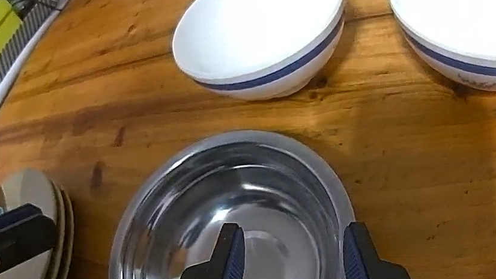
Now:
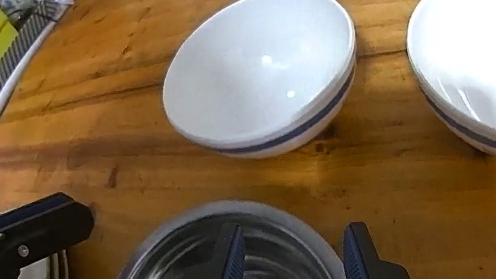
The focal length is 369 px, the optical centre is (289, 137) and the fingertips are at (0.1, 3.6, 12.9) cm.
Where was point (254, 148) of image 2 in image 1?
[254, 82]
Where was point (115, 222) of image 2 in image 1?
[121, 175]
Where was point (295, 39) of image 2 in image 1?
out of view
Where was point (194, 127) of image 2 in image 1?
[199, 68]
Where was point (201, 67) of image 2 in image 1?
[206, 22]
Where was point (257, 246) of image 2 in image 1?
[258, 174]
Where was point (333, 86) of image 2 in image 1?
[324, 29]
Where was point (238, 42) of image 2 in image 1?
[239, 1]
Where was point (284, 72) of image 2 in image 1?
[280, 21]
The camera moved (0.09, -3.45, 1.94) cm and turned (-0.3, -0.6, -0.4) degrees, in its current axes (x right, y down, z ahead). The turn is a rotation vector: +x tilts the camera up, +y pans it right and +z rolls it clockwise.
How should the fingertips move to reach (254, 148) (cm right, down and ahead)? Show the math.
In image 1: (254, 82)
Lens distortion: small
Corrected for the turn = (254, 82) rotated by (0.3, 0.6, 0.4) degrees = (258, 80)
Disparity in y = 80 - 148 = -68 px
Pixels from centre = 80 - 137 = -57 px
Depth = (focal length × move down - pixels from centre × move ahead) / disparity = (369 × (-3.45) - (-57) × 1.94) / (-68) = (-1273.05 - (-110.58)) / (-68) = -1162.47 / (-68) = 17.1 cm
Right of the camera = (x - centre x) × depth / focal length = (254 - 289) × 17.1 / 369 = -1.6 cm
Down from the camera = (y - centre y) × depth / focal length = (148 - 137) × 17.1 / 369 = 0.5 cm
Offset = (right, down, depth) - fingertips = (-1.6, 0.5, 17.1) - (0.1, 3.6, 12.9) = (-1.7, -3.1, 4.2) cm
Between the fingers? no
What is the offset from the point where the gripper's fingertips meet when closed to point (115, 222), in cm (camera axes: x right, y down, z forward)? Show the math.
In image 1: (121, 175)
Lens distortion: too large to triangulate
Depth by eye ≈ 24.4 cm
Right of the camera ≈ -12.7 cm
Down from the camera ≈ 6.2 cm
Offset = (right, down, depth) - fingertips = (-12.7, 6.2, 24.4) - (0.1, 3.6, 12.9) = (-12.8, 2.6, 11.5) cm
Between the fingers? no
